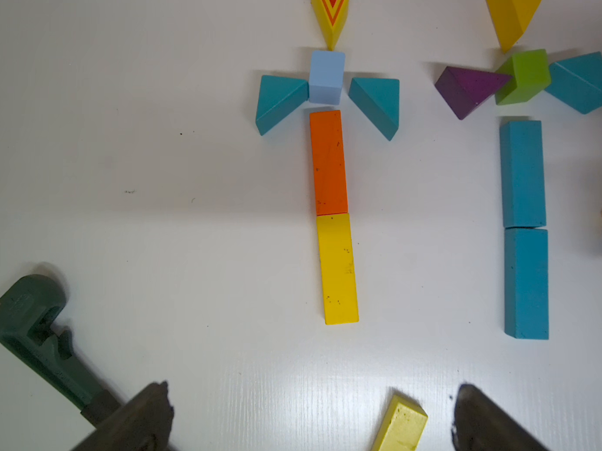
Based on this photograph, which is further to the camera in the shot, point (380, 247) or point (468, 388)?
point (380, 247)

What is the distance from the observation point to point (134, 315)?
0.275 m

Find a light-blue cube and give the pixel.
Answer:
(327,76)

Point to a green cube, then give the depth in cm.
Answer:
[522,76], 24.5 cm

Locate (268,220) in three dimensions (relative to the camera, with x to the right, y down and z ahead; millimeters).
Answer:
(-30, -4, 276)

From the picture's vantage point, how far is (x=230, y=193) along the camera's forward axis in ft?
0.922

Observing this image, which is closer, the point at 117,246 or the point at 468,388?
the point at 468,388

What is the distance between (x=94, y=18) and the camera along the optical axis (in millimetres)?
307

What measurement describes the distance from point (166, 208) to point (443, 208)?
262mm

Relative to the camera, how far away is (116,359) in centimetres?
27.2

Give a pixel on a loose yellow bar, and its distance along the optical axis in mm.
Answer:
(392, 448), 237 mm

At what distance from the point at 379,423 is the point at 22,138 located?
425 millimetres

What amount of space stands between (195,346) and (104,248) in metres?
0.123

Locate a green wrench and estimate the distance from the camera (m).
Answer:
(36, 335), 0.261 m

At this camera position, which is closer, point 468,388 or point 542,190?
point 468,388

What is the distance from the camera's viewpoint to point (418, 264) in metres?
0.264

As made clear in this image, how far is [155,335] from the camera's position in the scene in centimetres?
27.2

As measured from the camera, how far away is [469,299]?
25.8 cm

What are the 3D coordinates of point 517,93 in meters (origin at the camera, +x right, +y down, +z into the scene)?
(0.194, -0.110, 0.256)

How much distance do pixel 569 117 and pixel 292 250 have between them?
0.288m

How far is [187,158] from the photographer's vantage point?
28.7 centimetres
